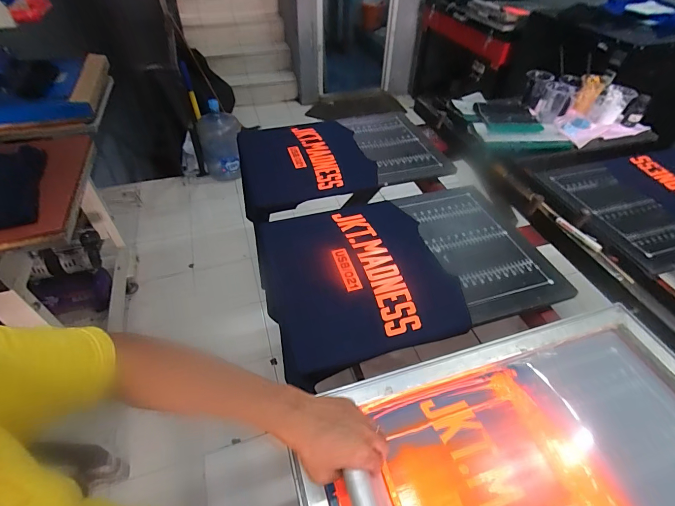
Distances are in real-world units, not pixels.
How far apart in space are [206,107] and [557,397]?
205.8 centimetres

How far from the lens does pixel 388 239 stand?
807 mm

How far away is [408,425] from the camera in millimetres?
538

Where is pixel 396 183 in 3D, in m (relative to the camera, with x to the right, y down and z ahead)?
(0.164, -0.196, 0.983)

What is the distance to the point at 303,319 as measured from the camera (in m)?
0.687

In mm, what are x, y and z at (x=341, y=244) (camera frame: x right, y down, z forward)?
(10, -19, 799)

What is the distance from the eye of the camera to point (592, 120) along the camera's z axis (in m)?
1.163

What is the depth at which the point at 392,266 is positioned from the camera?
755mm

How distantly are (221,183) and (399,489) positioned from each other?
2.044 metres

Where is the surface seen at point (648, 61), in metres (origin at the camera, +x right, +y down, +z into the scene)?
(1.334, -0.821, 1.501)

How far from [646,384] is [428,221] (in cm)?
49.8

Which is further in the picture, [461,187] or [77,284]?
[77,284]

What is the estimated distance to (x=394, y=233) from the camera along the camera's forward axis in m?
0.821

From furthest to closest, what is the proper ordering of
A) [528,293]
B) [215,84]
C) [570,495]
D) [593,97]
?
[215,84] → [593,97] → [528,293] → [570,495]

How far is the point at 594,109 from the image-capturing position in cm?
116.4

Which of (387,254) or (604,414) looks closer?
(604,414)

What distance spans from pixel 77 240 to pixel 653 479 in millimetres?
1671

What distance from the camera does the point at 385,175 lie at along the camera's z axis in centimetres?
98.5

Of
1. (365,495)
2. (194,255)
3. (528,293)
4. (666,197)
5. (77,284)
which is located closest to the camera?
(365,495)

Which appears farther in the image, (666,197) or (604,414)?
(666,197)

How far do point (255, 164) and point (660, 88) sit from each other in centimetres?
187.9

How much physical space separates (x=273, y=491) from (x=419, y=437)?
83.4 cm

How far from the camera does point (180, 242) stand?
1845 millimetres
